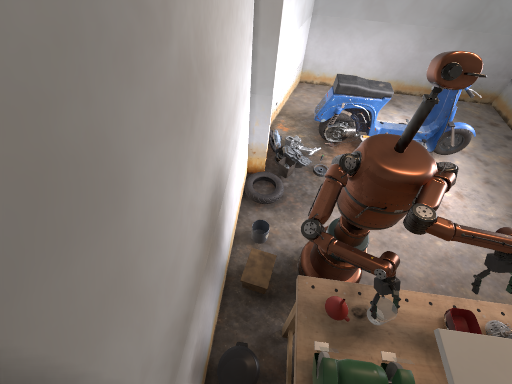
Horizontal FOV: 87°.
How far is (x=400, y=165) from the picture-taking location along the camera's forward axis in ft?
4.134

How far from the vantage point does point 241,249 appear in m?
2.483

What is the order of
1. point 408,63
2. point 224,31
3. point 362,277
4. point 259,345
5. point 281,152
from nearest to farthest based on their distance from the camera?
point 224,31, point 259,345, point 362,277, point 281,152, point 408,63

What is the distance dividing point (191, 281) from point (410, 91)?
4.797 m

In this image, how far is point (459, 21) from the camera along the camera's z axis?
11.878 ft

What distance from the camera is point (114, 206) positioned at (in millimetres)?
444

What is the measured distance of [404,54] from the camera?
4008 mm

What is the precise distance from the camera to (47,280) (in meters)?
0.321

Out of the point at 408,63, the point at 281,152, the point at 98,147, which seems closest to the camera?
the point at 98,147

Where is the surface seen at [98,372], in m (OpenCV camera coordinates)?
(-0.270, 0.309, 0.461)

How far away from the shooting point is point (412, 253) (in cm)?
255.6

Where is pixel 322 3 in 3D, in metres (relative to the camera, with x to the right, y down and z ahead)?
(0.902, -2.556, 3.654)

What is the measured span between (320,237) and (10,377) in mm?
1118

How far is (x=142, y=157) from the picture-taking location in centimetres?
51.9

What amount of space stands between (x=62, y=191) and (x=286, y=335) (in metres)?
2.004

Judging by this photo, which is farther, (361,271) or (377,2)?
(377,2)

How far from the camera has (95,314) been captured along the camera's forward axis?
430 mm

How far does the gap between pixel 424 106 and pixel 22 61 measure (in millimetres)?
1285

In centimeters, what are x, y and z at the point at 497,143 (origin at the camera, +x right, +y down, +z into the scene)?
(335.7, -67.4, 374.6)

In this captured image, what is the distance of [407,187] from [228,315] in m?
1.599

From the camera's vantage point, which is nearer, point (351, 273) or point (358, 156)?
point (358, 156)

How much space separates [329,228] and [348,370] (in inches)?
40.61

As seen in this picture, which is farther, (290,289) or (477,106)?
(477,106)
